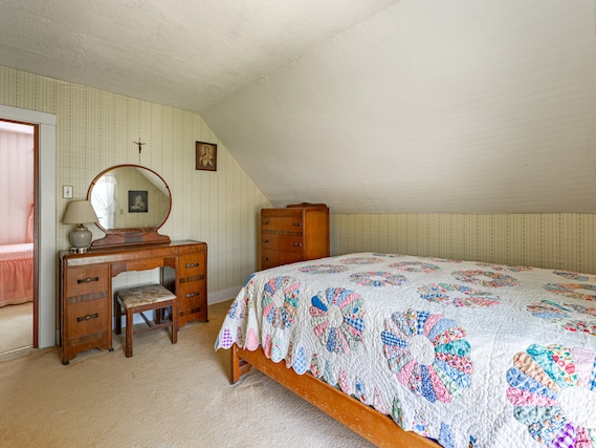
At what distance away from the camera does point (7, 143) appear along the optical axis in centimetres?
421

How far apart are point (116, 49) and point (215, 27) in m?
0.82

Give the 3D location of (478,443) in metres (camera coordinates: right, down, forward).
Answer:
(0.59, 0.71, 0.95)

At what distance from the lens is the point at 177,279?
9.80ft

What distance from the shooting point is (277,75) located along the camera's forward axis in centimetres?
252

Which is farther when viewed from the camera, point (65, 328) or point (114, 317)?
point (114, 317)

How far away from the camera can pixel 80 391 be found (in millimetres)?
2050

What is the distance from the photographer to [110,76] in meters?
2.65

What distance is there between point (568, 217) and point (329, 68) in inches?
84.7

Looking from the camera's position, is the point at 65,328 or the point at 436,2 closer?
the point at 436,2

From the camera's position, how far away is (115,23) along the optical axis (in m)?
1.91

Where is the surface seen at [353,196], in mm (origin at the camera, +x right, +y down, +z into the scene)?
(631, -306, 3365)

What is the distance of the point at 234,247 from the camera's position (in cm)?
405

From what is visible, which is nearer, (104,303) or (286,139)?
(104,303)

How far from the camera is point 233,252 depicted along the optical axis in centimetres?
404

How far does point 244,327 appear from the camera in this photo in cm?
198

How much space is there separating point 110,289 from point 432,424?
8.49ft

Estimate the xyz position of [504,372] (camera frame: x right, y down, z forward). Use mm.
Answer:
(657, 472, 928)

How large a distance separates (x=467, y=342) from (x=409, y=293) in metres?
0.45

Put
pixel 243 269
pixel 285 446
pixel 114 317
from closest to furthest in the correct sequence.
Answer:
pixel 285 446
pixel 114 317
pixel 243 269

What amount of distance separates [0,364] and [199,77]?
278 cm

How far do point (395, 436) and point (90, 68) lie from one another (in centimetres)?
323

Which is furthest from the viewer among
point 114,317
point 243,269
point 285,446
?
point 243,269
